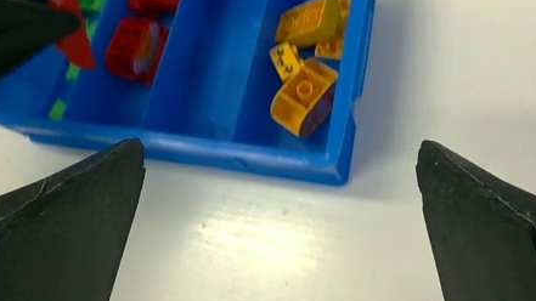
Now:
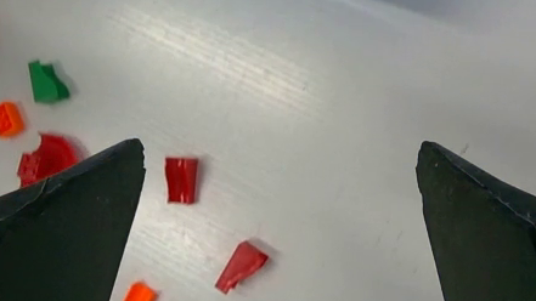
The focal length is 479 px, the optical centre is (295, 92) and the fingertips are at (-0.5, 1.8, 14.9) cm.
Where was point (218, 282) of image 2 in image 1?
out of view
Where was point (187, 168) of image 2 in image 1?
out of view
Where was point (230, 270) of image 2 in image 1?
out of view
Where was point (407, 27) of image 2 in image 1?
[359, 212]
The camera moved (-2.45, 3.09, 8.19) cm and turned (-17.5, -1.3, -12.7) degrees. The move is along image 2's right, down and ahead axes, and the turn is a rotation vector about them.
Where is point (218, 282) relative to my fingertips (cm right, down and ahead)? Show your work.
Same point in image 1: out of view, so can't triangulate
Estimated depth ≈ 30.6 cm
Right of the camera = (x − centre x) × depth ÷ focal length = (218 − 295) × 30.6 ÷ 479 = -4.9 cm
Down from the camera = (y − centre y) × depth ÷ focal length = (282 − 92) × 30.6 ÷ 479 = 12.1 cm
Offset = (right, down, depth) − fingertips = (-4.9, 12.1, 30.6) − (-0.5, 1.8, 14.9) = (-4.4, 10.3, 15.7) cm
Would closing now pinch that exact spot? no
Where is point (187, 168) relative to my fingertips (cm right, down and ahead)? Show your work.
Same point in image 1: out of view, so can't triangulate
Estimated depth ≈ 32.3 cm
Right of the camera = (x − centre x) × depth ÷ focal length = (187 − 295) × 32.3 ÷ 479 = -7.3 cm
Down from the camera = (y − centre y) × depth ÷ focal length = (168 − 92) × 32.3 ÷ 479 = 5.1 cm
Offset = (right, down, depth) − fingertips = (-7.3, 5.1, 32.3) − (-0.5, 1.8, 14.9) = (-6.8, 3.3, 17.4) cm
Would closing now pinch that exact spot? no
